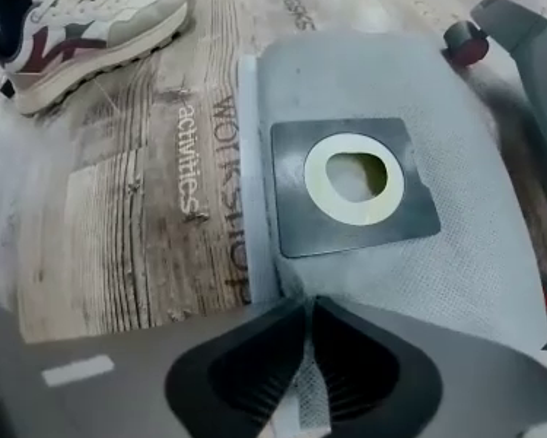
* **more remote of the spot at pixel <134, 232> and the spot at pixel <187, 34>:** spot at pixel <187, 34>
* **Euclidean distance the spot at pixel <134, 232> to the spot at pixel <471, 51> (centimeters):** 38.1
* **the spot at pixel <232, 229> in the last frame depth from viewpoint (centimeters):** 15.2
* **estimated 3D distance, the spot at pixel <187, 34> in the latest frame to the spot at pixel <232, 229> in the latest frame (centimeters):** 25.1
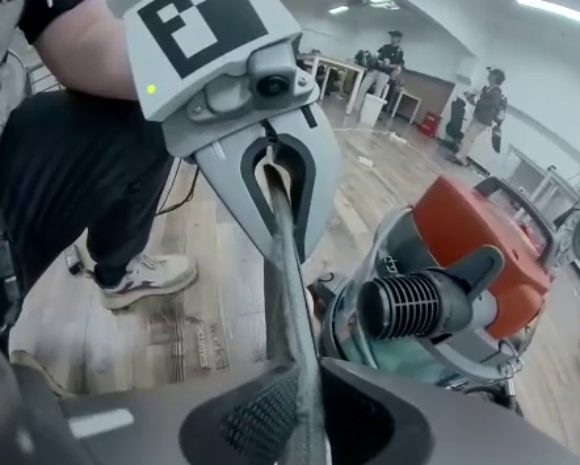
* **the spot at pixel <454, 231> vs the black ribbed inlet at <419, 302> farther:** spot at pixel <454, 231>
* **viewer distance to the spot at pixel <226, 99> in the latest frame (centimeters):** 11.6
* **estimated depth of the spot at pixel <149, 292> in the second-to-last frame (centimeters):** 14.9
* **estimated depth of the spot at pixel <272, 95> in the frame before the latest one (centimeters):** 15.8
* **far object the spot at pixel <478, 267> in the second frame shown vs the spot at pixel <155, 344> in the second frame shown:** spot at pixel <155, 344> in the second frame shown
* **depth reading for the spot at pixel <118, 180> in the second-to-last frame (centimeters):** 17.4
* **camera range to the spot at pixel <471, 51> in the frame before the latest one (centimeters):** 14.4
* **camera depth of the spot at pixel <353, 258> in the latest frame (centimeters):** 68.9
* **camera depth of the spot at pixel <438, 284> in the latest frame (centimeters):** 12.9
